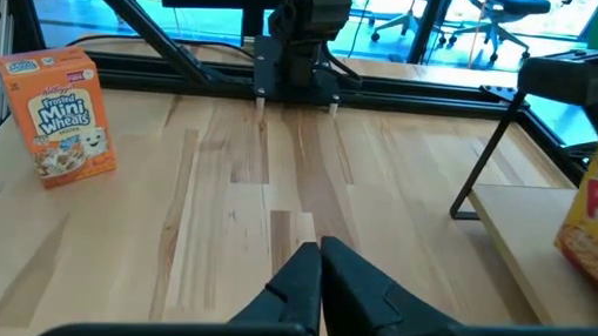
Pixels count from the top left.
If the robot grabbed at the view's centre and missed the orange box seen at (56, 115), which way should the next attempt move, left or right? -> Left
Where should a robot be, left or right of the orange box seen at (56, 115), to pull it away from the side edge of the picture it's nearest? -> Right
